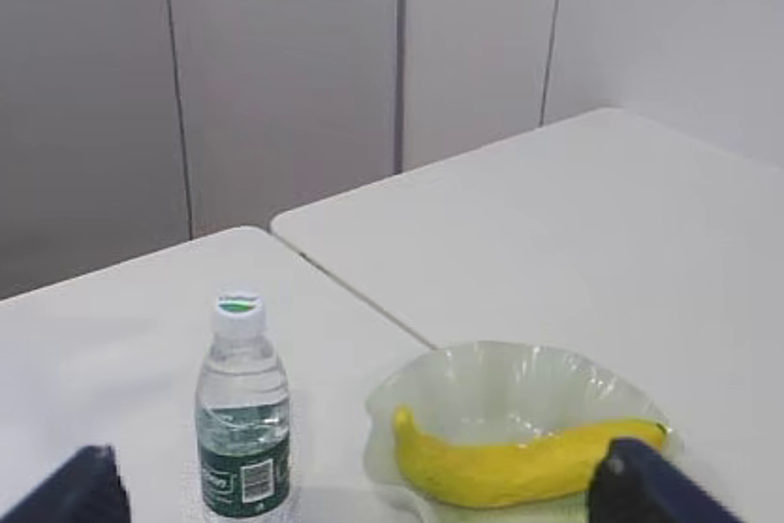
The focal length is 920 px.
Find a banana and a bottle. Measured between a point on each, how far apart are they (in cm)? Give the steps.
Banana: at (555, 465), depth ≈ 63.9 cm
Bottle: at (241, 403), depth ≈ 56.4 cm
Difference across the image ≈ 21.4 cm
Depth difference = 63.9 - 56.4 = 7.5 cm
Straight-line distance = √(difference across the image² + depth difference²) = √(21.4² + 7.5²) = 22.7 cm
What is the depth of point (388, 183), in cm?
111.5
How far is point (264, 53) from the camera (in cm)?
161.5
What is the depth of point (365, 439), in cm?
71.9
